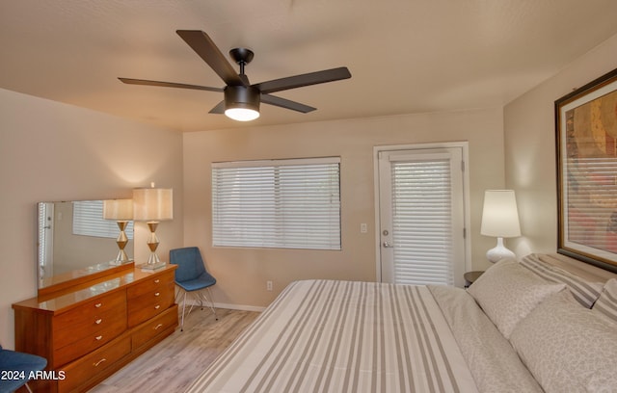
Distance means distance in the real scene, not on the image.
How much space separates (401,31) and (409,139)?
1834 mm

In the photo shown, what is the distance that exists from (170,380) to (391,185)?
9.50 ft

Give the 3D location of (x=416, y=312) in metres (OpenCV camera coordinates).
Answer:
(0.73, 0.78, 1.87)

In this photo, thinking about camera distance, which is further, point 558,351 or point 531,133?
point 531,133

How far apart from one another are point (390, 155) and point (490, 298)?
1.90m

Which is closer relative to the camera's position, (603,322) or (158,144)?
(603,322)

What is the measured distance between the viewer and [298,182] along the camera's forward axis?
3.60 meters

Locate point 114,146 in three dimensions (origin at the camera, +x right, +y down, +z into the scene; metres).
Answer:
(-2.12, -0.54, 3.04)

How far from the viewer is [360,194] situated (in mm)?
3379

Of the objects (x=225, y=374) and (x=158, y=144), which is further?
(x=158, y=144)

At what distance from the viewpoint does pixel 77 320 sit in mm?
2188

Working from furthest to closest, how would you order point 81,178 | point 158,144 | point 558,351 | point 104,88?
1. point 158,144
2. point 81,178
3. point 104,88
4. point 558,351

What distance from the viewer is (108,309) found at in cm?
245

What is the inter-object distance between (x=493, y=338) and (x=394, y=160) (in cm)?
215

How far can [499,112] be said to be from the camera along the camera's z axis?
3010 millimetres

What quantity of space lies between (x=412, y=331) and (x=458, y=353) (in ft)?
0.89

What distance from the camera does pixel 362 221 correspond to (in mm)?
3369

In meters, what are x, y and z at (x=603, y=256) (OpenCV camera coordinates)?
(1.78, 0.36, 1.68)

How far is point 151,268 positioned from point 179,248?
2.67 ft

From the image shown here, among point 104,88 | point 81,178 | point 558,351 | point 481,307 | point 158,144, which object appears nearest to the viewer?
point 558,351

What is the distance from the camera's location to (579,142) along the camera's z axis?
184 cm

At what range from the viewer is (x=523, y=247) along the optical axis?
2.63 meters

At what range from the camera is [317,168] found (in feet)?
11.6
